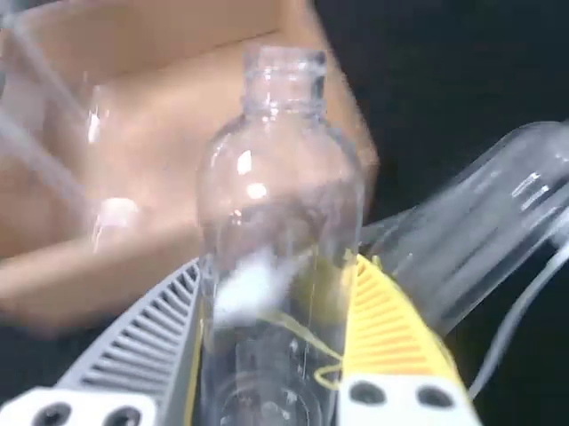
The spot at (532, 177) is how far from the camera? -> about 21.0 centimetres
how about the spot at (108, 345), is it farther than 20 centimetres from the camera -> no
Tell me which of the spot at (198, 91) and the spot at (127, 335) is more distant from the lens. -> the spot at (198, 91)
What's the distance from my viewpoint to the spot at (369, 303)? -> about 10.5 centimetres
the spot at (505, 294) vs the spot at (390, 36), which is further away -> the spot at (390, 36)
What's the distance between the spot at (198, 91) and the spot at (369, 303)? -> about 22.7 centimetres
How far does the spot at (505, 294) sit from the spot at (127, 335)? -> about 16.3 centimetres
